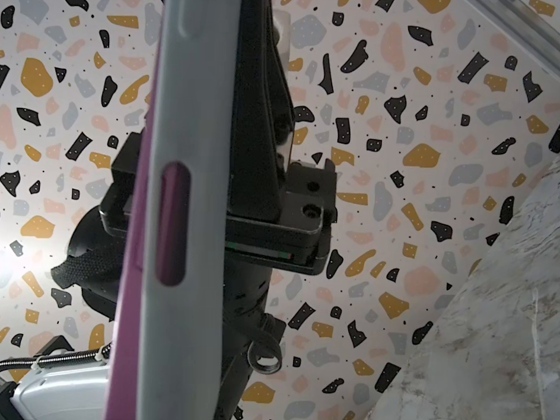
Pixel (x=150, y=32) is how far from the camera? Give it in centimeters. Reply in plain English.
Pixel (x=150, y=32) sits 75.0 cm from the camera.
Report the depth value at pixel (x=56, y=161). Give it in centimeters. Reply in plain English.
Measured from the camera, pixel (x=56, y=161) is 73.7 cm away.
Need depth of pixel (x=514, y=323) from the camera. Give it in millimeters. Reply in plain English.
The range from the camera to pixel (x=514, y=323) is 492 mm.
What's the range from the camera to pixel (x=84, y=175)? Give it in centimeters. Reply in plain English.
From the lens, pixel (x=84, y=175) is about 73.6 cm away.
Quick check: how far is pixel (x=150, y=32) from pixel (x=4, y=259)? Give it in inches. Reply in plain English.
Pixel (x=150, y=32) and pixel (x=4, y=259) are 18.7 in apart.
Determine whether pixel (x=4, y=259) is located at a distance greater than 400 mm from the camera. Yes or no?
yes
